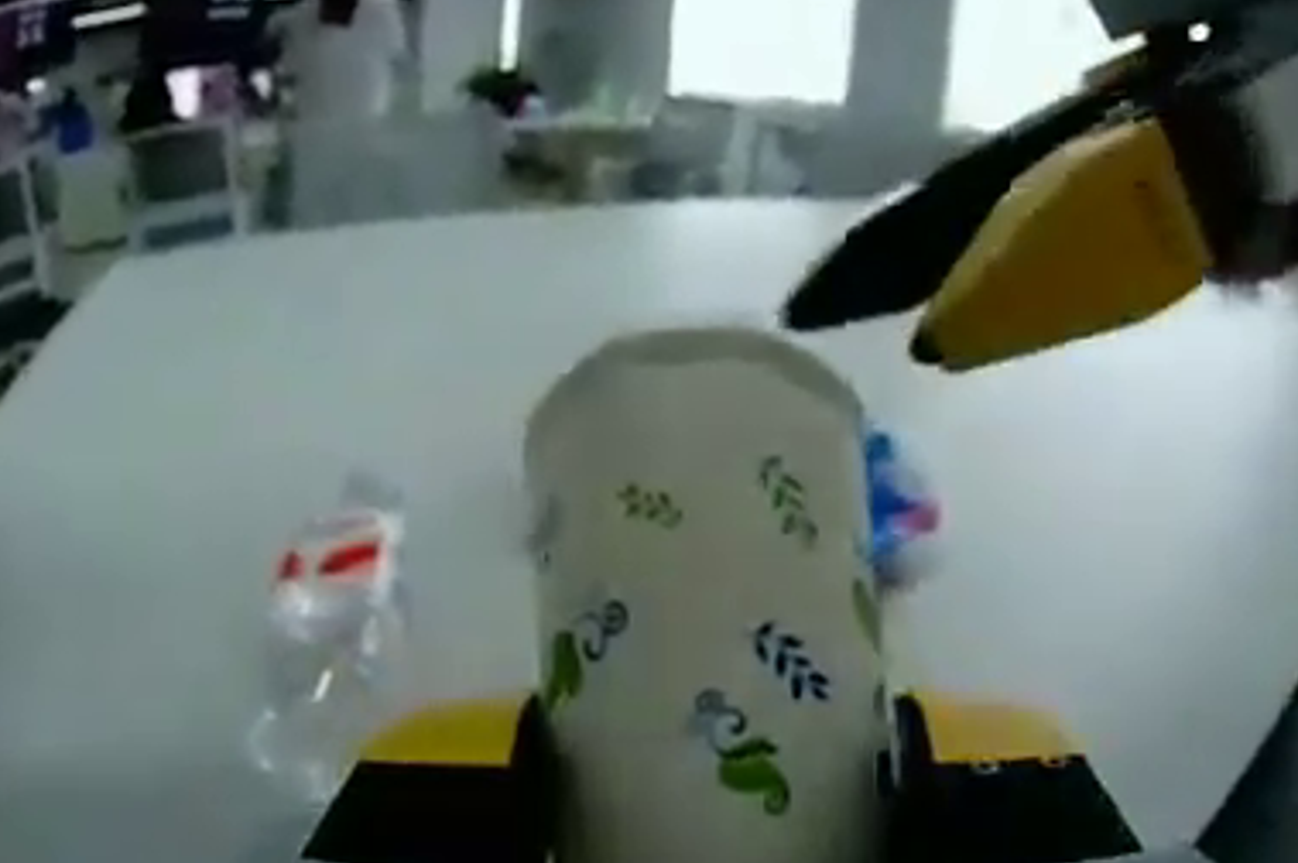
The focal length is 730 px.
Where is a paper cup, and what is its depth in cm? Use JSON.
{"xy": [707, 601], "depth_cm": 9.0}
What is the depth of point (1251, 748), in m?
0.23
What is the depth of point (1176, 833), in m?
0.20
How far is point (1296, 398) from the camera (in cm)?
64.6
